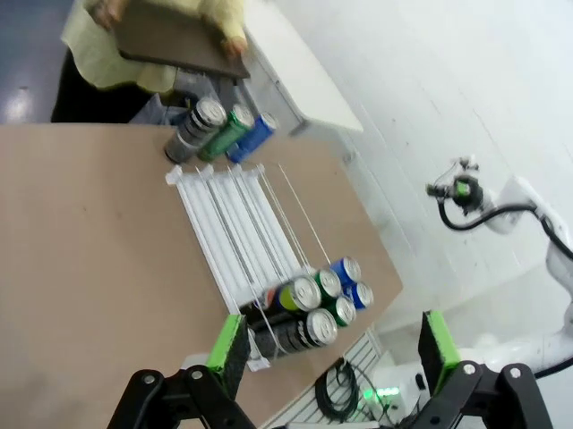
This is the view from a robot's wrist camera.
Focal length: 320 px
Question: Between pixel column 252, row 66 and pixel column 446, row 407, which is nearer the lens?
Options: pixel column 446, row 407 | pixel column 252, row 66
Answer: pixel column 446, row 407

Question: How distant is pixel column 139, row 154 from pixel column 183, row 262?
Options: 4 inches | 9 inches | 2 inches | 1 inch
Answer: 9 inches

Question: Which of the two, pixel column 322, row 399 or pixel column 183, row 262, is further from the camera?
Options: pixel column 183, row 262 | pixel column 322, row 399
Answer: pixel column 322, row 399

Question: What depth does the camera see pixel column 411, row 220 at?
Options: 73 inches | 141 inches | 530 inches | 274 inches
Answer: 73 inches

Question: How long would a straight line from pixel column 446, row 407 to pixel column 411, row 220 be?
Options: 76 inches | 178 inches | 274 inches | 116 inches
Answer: 76 inches

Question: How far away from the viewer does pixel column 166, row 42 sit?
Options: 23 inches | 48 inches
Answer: 23 inches

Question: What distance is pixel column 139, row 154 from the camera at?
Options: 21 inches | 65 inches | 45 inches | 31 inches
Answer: 21 inches

